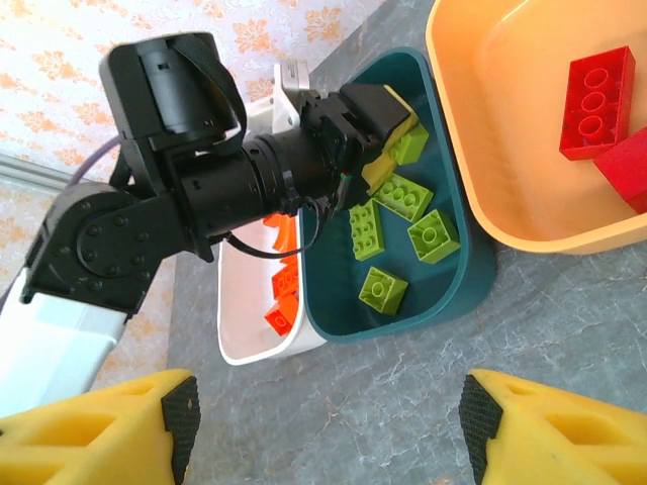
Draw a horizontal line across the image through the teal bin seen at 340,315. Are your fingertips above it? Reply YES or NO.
NO.
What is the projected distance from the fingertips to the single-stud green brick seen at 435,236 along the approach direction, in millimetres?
214 mm.
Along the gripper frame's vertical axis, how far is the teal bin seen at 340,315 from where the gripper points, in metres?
0.146 m down.
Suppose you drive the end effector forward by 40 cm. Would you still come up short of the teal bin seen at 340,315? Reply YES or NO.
NO.
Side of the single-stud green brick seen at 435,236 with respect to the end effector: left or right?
Right.
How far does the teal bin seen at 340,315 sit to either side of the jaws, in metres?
0.011 m to the right.
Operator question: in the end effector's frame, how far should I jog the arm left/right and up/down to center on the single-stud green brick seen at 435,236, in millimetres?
85 mm to the right; 63 mm down.
